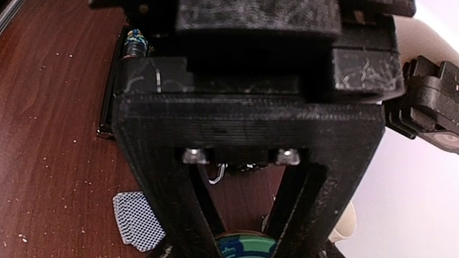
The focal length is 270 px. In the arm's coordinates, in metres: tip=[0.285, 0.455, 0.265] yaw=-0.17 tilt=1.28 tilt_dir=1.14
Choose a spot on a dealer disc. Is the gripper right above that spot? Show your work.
Dealer disc: at (246, 252)
Going straight down, the gripper lands at: (244, 240)
Offset right in the image ≈ -0.011 m
Offset up in the image ≈ -0.008 m
Image right, in the arm's axes = (cos(yaw), sin(yaw)) = (cos(-0.17), sin(-0.17)) = (0.986, -0.169)
Image up, in the arm's axes = (-sin(yaw), cos(yaw)) = (0.169, 0.986)
Move = offset right × image right + offset up × image up = -0.011 × (0.986, -0.169) + (-0.008) × (0.169, 0.986) = (-0.012, -0.006) m
Target = tip + move = (0.285, 0.455) + (-0.012, -0.006) = (0.273, 0.449) m
Length of the move = √((-0.012)² + (-0.006)²) = 0.013 m
Lined up (within 0.02 m)? 0.013 < 0.02, so yes
